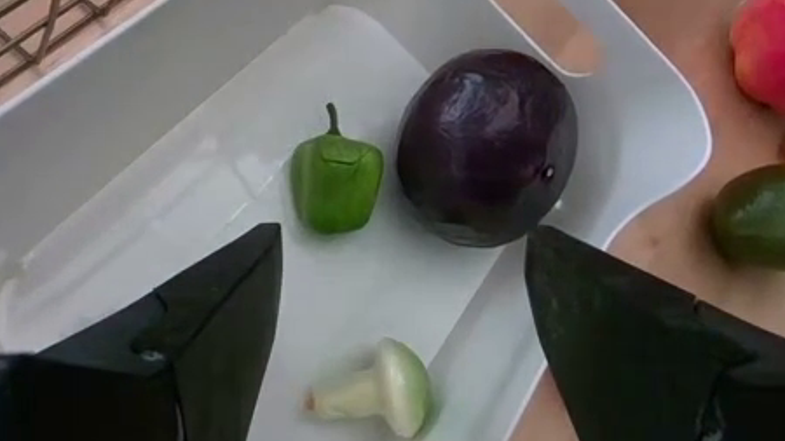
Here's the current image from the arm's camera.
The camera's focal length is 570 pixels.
Compute the distance along the gripper's forward axis from the finger tips to the purple ball. Answer in inches. A rough figure will do.

3

Determine whether the gripper is lined up with the purple ball to a tolerance of 0.54 inches. (Y/N)

N

How far is it from the fingertips to the small green pepper? Answer in inches. A rough figure will do.

3

